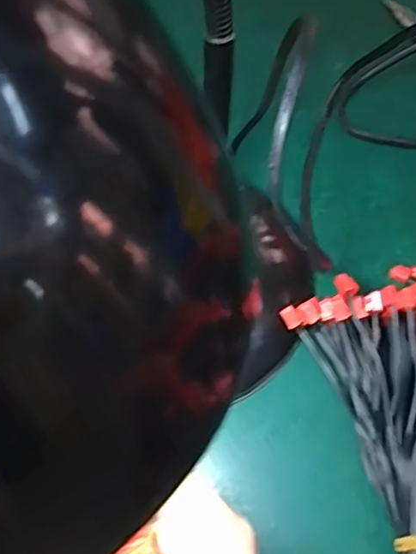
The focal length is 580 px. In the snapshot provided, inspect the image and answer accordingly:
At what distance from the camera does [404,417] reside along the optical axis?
0.264m

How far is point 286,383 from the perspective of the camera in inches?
11.46

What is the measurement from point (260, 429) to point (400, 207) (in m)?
0.150

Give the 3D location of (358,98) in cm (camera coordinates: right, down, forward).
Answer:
(9.5, -11.3, 35.5)

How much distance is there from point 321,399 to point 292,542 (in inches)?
2.54

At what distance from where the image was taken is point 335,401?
28.6cm

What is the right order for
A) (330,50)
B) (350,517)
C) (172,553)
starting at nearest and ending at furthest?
(172,553), (350,517), (330,50)

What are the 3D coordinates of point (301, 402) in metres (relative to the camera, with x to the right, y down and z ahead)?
(0.046, 0.062, 0.288)

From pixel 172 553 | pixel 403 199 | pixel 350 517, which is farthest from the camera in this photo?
pixel 403 199

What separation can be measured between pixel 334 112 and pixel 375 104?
2.8cm

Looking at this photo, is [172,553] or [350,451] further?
[350,451]

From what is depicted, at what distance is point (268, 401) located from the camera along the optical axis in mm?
288

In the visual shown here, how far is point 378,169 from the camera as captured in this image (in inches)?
13.38

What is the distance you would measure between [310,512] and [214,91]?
189 mm

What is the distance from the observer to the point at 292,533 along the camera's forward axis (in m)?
0.263

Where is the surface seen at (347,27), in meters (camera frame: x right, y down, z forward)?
(0.099, -0.176, 0.394)

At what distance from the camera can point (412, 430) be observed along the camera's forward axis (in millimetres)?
261

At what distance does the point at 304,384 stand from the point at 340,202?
10.9 cm

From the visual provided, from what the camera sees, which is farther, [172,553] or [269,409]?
[269,409]

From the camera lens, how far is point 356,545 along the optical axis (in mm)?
258

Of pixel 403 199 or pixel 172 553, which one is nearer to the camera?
pixel 172 553

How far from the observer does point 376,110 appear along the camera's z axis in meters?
0.353

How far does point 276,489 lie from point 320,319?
80 mm
